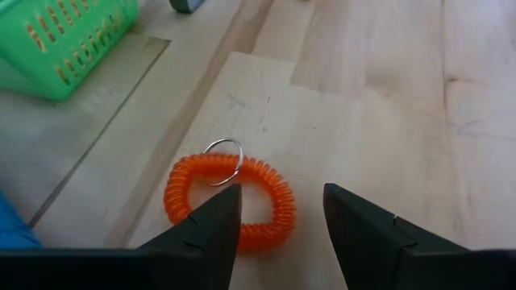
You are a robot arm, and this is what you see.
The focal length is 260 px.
i need the depth for the green basket near 60,33
[millimeters] Just the number.
132
The green basket near 60,33 sideways from the fingers: how far? [millimeters] Just the number. Use signs: + is right.
-112
Where is the green basket near 60,33 vertically relative to where my hand is pointing, in the wrist camera image? [millimeters] Just the number. Positive means down.
-65
